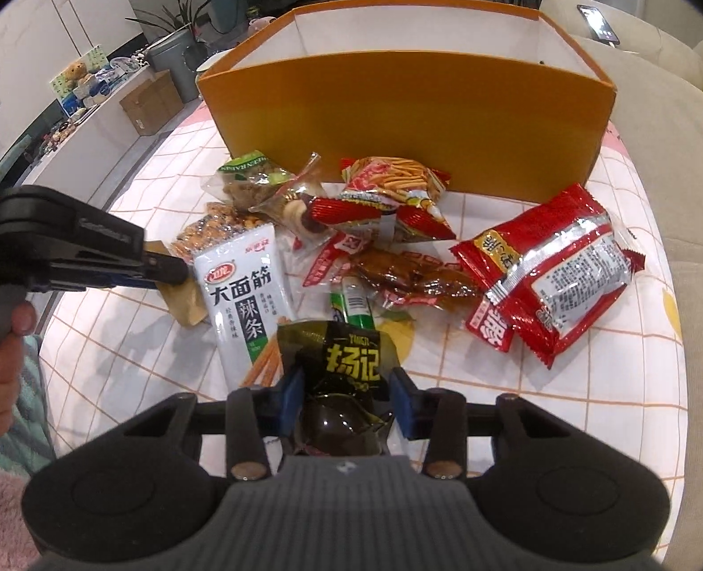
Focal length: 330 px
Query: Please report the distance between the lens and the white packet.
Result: ~21.1 cm
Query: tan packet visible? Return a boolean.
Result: true
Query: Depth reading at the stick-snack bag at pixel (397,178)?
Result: ~19.2 cm
